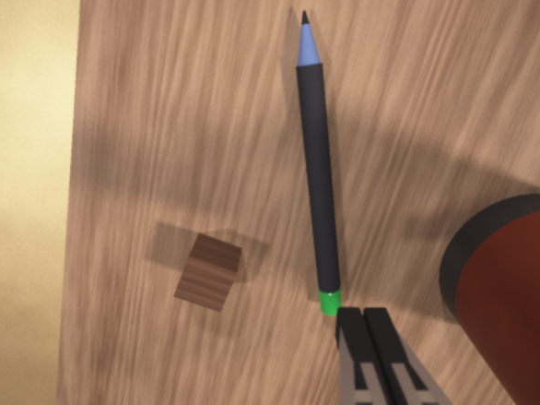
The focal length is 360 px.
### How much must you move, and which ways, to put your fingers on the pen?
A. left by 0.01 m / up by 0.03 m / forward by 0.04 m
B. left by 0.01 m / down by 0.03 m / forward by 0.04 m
A. left by 0.01 m / up by 0.03 m / forward by 0.04 m

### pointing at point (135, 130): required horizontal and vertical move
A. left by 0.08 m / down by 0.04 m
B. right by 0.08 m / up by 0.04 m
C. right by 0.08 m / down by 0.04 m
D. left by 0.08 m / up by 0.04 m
D. left by 0.08 m / up by 0.04 m

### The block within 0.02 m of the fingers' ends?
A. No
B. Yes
A. No

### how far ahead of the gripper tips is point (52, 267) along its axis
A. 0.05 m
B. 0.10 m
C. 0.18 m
A. 0.05 m

